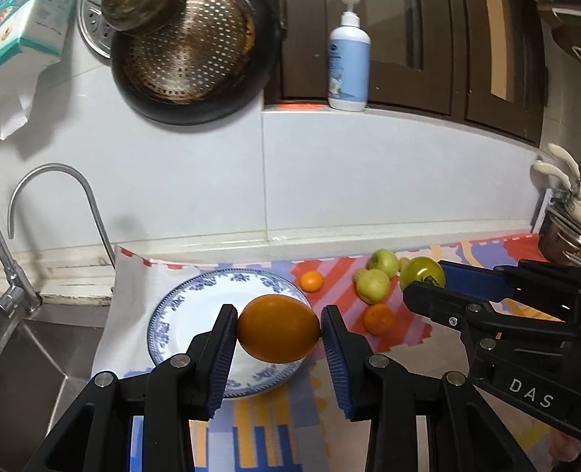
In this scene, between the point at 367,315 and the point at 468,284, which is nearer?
the point at 468,284

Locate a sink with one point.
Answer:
(2, 365)

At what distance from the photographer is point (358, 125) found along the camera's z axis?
0.355 metres

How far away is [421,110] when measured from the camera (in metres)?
0.417

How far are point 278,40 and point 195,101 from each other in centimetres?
13.7

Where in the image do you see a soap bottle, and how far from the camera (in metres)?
[349, 60], 0.308 metres

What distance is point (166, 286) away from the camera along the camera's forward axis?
1.216ft

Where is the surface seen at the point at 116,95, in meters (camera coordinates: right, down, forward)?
(-0.241, -0.201, 0.275)

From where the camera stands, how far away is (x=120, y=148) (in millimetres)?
316

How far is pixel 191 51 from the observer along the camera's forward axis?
236mm

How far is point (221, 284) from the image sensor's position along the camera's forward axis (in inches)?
15.30

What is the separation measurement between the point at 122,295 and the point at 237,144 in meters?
0.264

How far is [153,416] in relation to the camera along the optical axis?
47 mm

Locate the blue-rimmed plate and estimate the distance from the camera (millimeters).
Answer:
(179, 318), 327 millimeters

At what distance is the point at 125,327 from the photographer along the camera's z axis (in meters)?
0.300

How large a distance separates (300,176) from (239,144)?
0.102 meters

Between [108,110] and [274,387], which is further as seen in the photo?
[108,110]

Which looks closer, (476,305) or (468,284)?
(476,305)

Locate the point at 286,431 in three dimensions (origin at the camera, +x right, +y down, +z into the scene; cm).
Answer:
(-0.2, 19.1, 20.7)

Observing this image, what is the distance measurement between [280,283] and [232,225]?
4.66 inches
